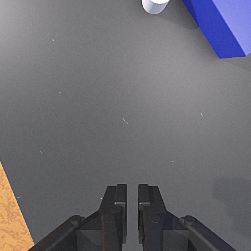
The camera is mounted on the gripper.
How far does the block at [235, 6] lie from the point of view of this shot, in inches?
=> Maybe 6.1 in.
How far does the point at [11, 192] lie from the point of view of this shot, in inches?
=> Maybe 47.3 in.
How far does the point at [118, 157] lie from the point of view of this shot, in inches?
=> Maybe 9.4 in.
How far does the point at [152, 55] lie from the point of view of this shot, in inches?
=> Maybe 8.4 in.
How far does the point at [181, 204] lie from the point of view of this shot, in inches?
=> Maybe 10.0 in.
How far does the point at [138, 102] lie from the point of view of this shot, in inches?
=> Maybe 8.8 in.
